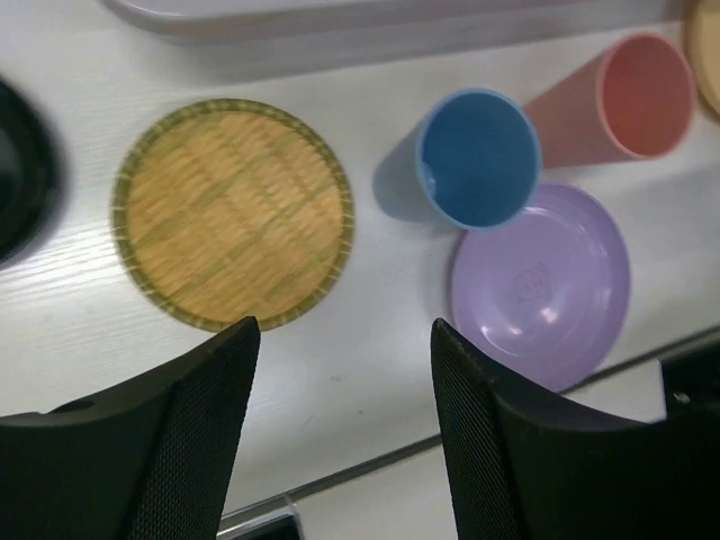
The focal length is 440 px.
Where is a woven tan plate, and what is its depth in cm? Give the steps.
Pixel: (233, 219)
Edge pixels: (114, 220), (352, 209)
Apparent size = sqrt((352 - 114)^2 + (220 - 209)^2) = 238 px
Actual size ≈ 17.6 cm
Distance = focal length * actual size / apparent size = 440 * 17.6 / 238 = 32.5 cm
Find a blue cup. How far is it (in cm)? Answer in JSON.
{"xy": [478, 156], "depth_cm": 32.8}
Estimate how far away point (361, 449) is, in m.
0.397
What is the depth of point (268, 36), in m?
0.348
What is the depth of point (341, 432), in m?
0.390
